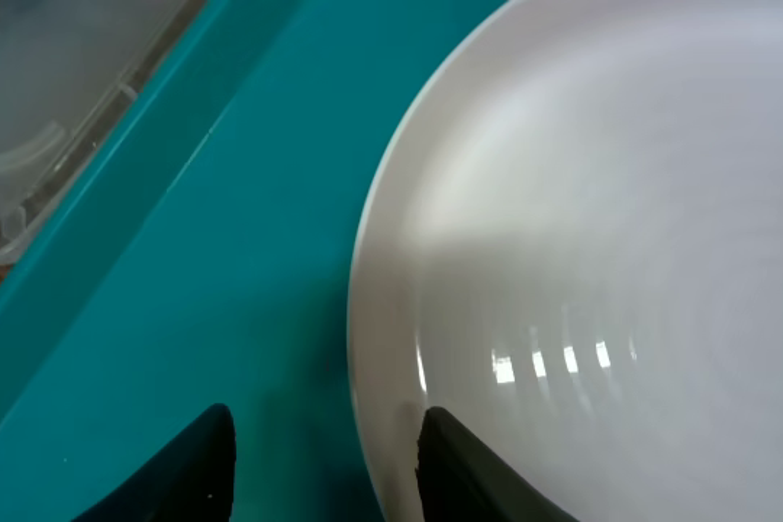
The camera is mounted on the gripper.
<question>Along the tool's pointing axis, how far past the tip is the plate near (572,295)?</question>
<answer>31 mm</answer>
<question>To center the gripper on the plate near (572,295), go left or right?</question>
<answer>right</answer>
